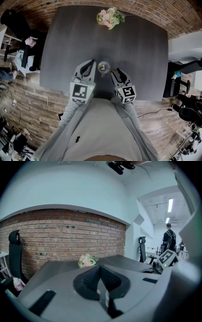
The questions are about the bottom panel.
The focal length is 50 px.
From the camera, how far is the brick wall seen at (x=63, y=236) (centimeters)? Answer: Maybe 49.8 cm.
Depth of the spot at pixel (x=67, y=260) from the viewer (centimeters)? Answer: 52.5 cm.
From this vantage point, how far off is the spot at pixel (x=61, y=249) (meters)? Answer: It's roughly 0.493 m from the lens.
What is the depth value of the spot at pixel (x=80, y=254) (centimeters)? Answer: That's 60.7 cm.
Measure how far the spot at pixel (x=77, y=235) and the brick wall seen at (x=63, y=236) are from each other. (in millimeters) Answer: Close to 180 mm.
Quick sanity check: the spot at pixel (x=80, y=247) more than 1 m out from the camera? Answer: No.
